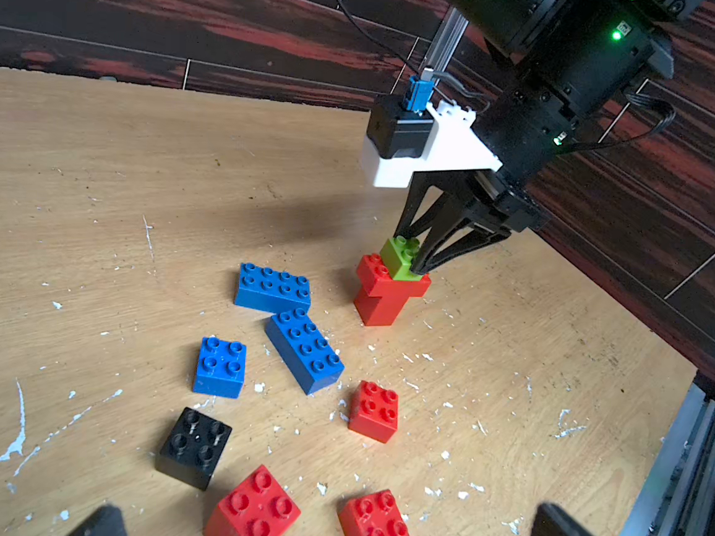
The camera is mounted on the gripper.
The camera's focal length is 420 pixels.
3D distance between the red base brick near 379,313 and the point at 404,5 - 62.4 cm
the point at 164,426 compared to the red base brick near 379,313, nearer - The point at 164,426
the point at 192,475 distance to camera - 21.9 cm
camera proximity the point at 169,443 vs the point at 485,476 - The point at 169,443
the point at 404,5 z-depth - 78.0 cm
